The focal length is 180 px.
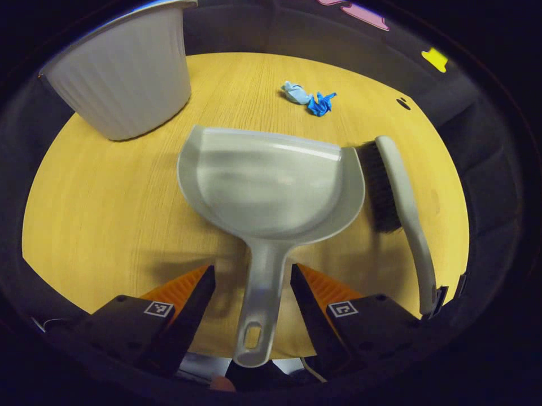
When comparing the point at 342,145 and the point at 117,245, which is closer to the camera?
the point at 117,245

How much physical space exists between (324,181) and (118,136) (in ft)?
0.979

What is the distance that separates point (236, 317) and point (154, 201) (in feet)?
0.589

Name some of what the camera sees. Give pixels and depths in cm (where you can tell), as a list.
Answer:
- dustpan (273,186): 20.2 cm
- ribbed white bin (126,79)
- desk (114,214): 16.7 cm
- broom (401,208)
- trash (313,106): 26.0 cm

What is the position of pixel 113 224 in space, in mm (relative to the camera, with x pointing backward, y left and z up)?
(-163, 197, -30)

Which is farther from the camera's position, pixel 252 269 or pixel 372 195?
pixel 372 195

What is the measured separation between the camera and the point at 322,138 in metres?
0.252

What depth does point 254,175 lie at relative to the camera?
0.202 meters

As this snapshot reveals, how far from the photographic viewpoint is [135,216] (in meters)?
0.172

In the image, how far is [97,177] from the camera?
17.5 cm

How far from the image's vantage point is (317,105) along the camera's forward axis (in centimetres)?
25.4

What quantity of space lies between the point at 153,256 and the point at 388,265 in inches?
12.03

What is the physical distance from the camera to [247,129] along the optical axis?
0.234 meters

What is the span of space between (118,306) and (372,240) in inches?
10.46

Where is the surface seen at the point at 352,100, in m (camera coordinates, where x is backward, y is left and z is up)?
(-0.307, -0.187, 0.252)

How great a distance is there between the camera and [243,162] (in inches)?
7.98

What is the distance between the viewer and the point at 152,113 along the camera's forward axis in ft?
0.572
